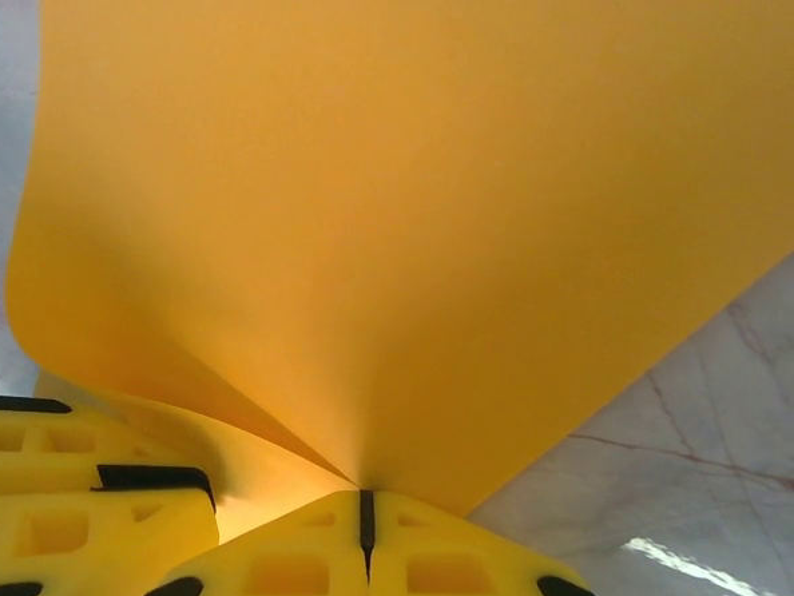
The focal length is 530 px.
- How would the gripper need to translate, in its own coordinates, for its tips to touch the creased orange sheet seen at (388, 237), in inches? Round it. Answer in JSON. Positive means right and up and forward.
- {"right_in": 0, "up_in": 2, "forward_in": 0}
